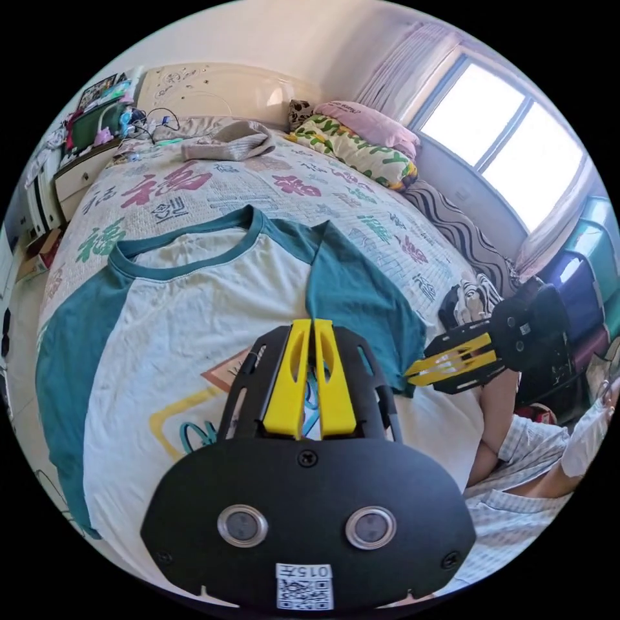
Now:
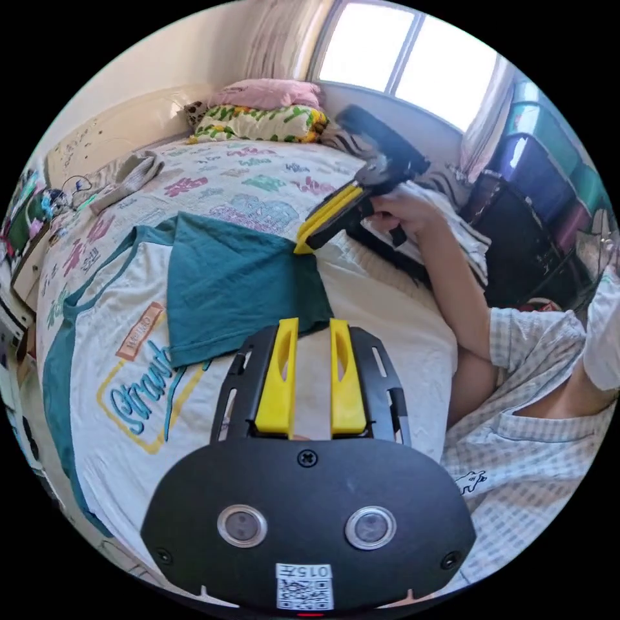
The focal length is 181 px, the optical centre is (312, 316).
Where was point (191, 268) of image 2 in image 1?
[330, 304]
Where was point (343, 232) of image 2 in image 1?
[437, 313]
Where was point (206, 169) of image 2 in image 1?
[317, 179]
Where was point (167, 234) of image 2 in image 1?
[289, 239]
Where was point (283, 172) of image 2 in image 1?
[389, 222]
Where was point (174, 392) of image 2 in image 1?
hidden
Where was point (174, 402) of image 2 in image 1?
hidden
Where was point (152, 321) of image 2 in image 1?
hidden
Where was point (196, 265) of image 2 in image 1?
[334, 303]
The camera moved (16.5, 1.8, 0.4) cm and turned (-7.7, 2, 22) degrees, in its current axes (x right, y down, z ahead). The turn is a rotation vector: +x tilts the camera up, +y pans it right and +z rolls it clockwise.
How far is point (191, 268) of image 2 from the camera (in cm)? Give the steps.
Same point in image 1: (330, 304)
Lens distortion: too large to triangulate
Depth: about 20.7 cm
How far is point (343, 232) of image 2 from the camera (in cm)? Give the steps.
Same point in image 1: (437, 313)
Lens distortion: too large to triangulate
Depth: about 32.9 cm
